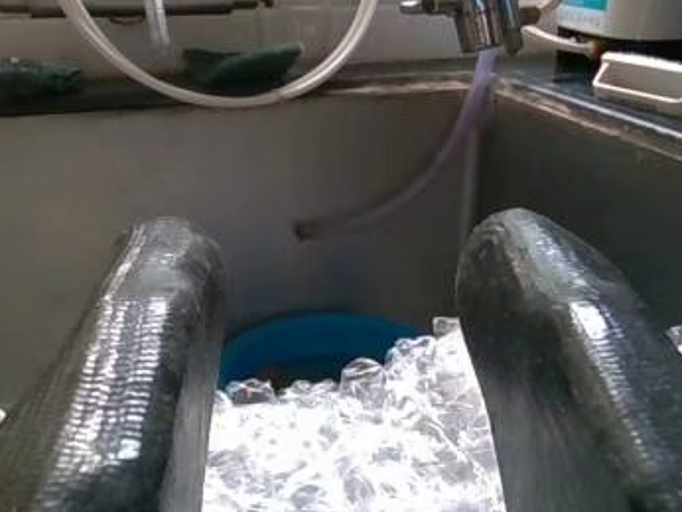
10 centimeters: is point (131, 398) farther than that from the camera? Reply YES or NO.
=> NO
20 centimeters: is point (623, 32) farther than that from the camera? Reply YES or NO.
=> YES
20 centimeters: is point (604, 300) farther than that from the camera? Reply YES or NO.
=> NO
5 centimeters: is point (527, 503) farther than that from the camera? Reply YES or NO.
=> YES
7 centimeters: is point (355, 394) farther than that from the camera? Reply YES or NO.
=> YES
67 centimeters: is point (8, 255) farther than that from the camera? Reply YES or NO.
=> NO
